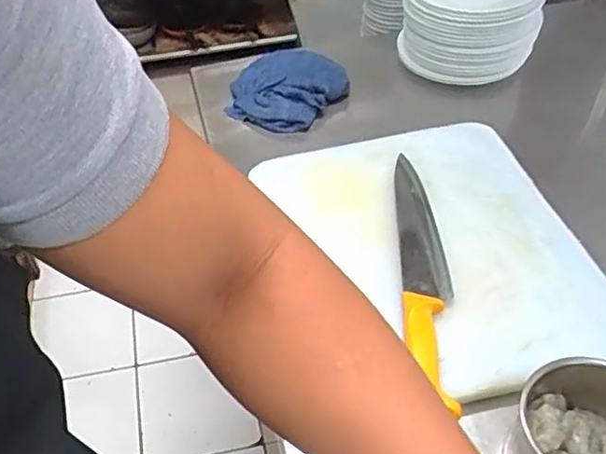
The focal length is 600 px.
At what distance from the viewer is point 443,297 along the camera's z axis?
62.8cm

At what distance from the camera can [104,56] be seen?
0.235 m

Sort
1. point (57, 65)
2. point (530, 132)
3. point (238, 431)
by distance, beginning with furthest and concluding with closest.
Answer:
point (238, 431) > point (530, 132) > point (57, 65)

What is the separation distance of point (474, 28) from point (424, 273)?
16.41 inches

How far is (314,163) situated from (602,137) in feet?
1.333

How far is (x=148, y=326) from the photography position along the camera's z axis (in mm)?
1562

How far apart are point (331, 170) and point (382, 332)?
46.5 centimetres

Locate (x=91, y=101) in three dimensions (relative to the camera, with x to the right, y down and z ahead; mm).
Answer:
(-80, -47, 227)

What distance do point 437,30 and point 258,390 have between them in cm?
70.9

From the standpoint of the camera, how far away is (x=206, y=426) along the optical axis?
1481 millimetres

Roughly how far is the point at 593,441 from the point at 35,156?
51.4 cm

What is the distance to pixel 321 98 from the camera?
2.975 ft

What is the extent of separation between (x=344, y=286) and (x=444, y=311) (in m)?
0.318

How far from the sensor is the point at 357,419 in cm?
31.6

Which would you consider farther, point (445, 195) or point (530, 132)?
point (530, 132)

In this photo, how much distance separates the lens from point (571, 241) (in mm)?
681

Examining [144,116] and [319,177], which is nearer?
[144,116]

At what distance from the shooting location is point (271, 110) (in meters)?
0.893

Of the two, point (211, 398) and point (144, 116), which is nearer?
point (144, 116)

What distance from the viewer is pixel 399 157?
0.799m

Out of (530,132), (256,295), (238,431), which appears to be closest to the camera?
(256,295)

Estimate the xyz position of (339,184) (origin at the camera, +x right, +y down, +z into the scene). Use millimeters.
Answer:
(45, -53, 769)

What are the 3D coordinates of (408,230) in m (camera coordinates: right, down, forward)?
(0.121, 0.006, 0.697)
